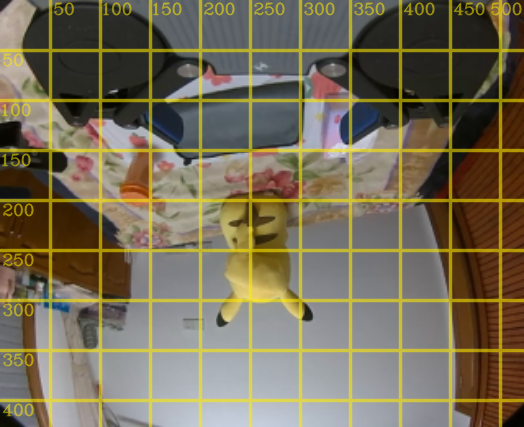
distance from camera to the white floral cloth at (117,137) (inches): 20
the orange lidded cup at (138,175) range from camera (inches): 20
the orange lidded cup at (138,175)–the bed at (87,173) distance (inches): 12
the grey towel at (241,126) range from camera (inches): 20
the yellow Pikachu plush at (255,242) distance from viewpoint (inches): 30
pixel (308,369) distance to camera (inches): 52
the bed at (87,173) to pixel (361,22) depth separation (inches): 23
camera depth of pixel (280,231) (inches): 32
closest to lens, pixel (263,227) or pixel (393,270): pixel (263,227)
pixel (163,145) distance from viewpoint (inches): 22
